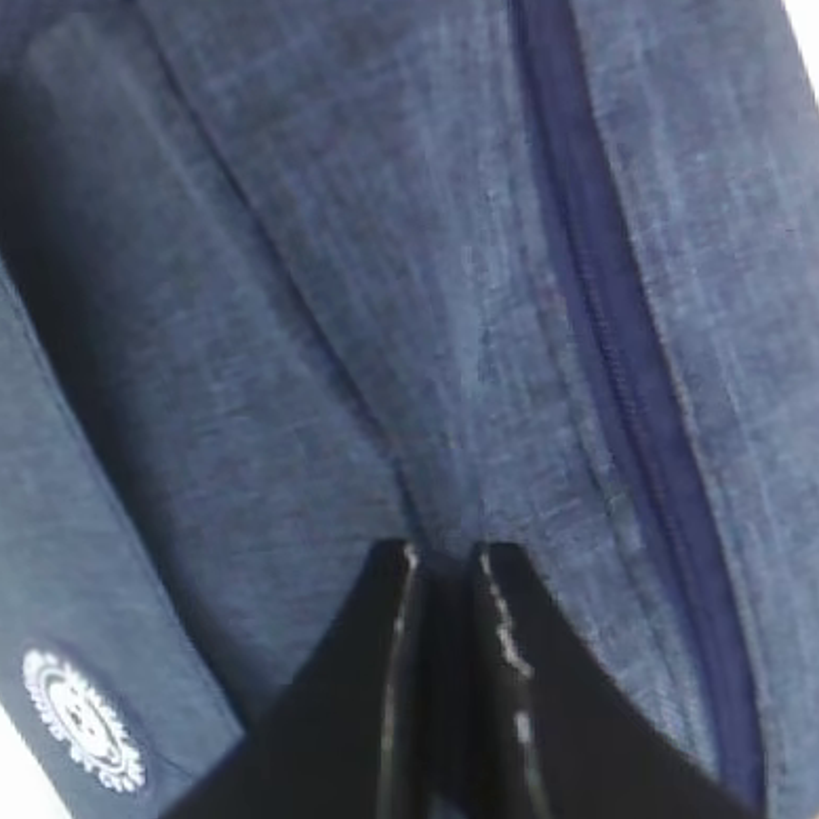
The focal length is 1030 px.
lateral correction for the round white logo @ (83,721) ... Left.
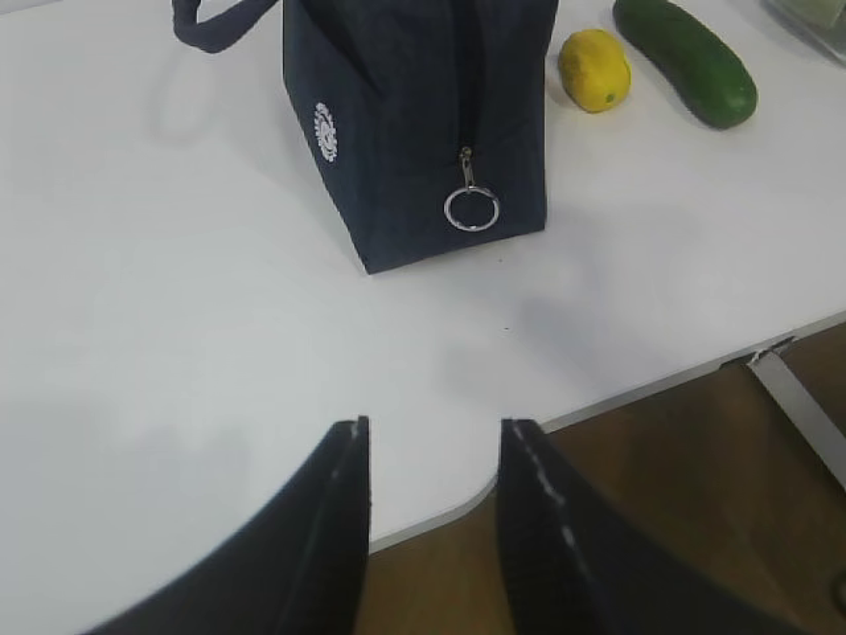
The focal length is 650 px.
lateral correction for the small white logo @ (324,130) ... Left.
